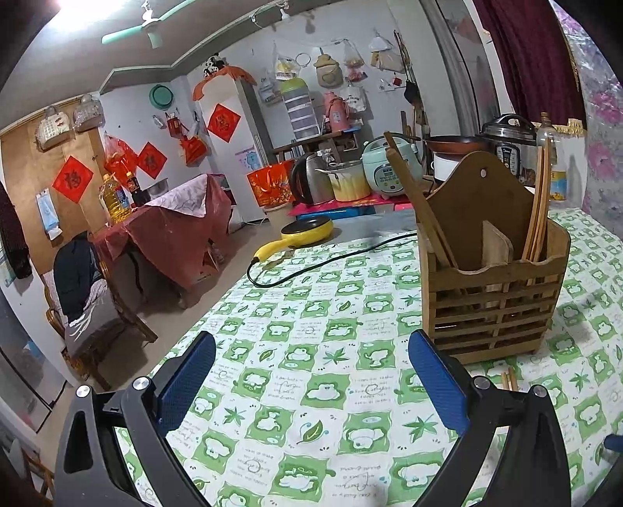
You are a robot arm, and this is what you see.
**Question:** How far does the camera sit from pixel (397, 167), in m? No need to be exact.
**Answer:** About 0.12m.

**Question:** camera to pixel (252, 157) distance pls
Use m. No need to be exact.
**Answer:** About 2.19m.

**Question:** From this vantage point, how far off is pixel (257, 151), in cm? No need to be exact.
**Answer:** About 214cm.

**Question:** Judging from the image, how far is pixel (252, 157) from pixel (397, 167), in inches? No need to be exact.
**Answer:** About 95in.

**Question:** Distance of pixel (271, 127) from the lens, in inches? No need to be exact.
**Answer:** About 89in.

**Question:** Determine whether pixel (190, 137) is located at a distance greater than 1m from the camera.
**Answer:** Yes.

